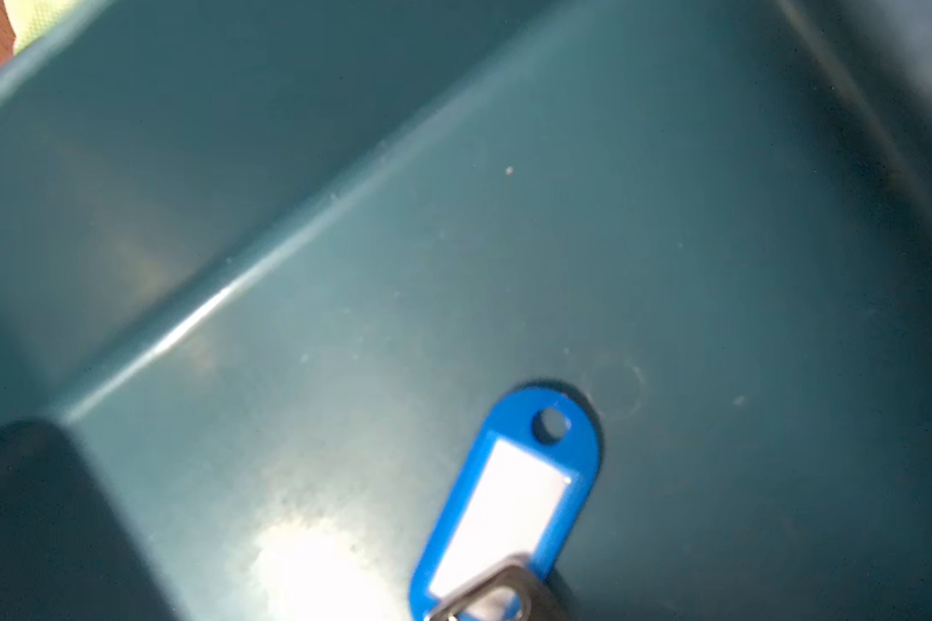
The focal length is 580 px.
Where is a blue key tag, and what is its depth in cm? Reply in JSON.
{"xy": [525, 479], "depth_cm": 10.5}
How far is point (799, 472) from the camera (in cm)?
10.3
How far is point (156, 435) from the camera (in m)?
0.119
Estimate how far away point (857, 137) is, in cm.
9.5
